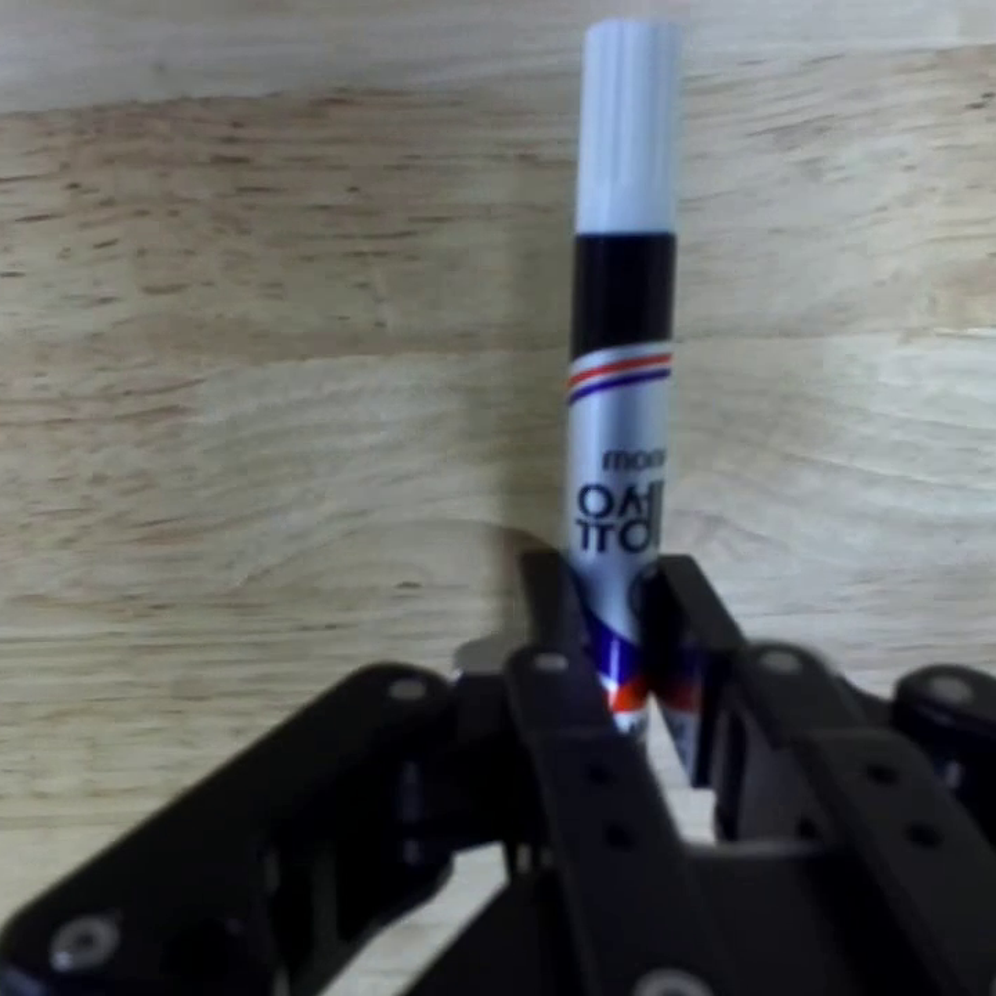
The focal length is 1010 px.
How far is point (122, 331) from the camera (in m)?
0.213
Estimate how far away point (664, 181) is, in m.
0.152
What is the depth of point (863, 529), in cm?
21.4
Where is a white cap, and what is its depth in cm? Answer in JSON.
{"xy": [630, 108], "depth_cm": 14.9}
